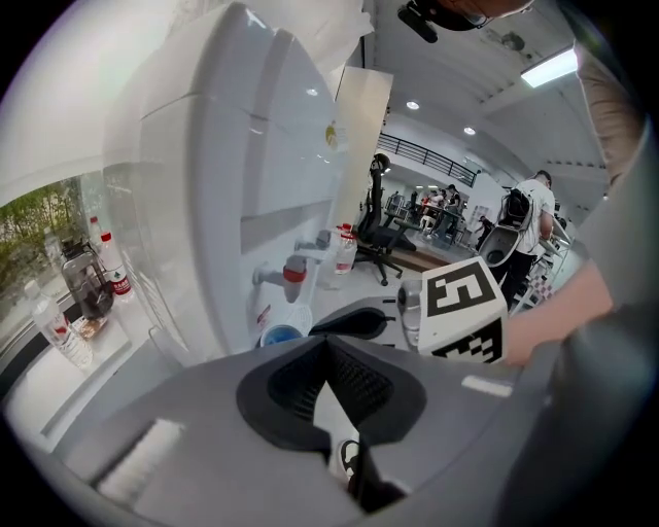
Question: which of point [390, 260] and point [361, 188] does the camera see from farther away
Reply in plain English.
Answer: Out of point [390, 260] and point [361, 188], the one further from the camera is point [390, 260].

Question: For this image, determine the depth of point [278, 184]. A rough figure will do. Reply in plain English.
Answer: The camera is separated from point [278, 184] by 10 centimetres.

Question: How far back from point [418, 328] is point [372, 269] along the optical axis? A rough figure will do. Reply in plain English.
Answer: Relative to the camera, point [372, 269] is deeper than point [418, 328] by 164 centimetres.

